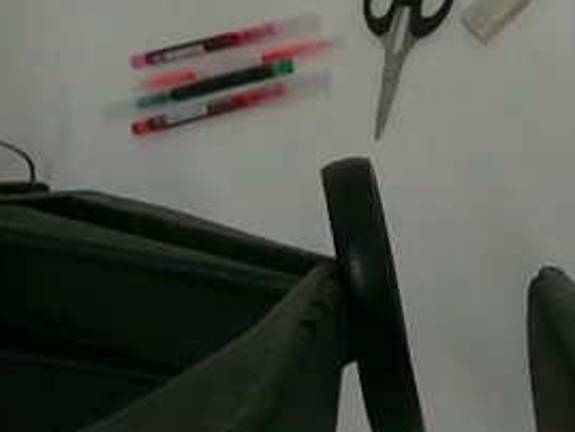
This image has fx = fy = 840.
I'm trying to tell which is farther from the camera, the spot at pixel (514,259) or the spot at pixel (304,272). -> the spot at pixel (514,259)
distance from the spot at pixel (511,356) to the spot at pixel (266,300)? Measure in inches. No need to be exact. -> 10 inches
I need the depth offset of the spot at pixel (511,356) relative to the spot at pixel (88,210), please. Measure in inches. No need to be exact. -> 8 inches
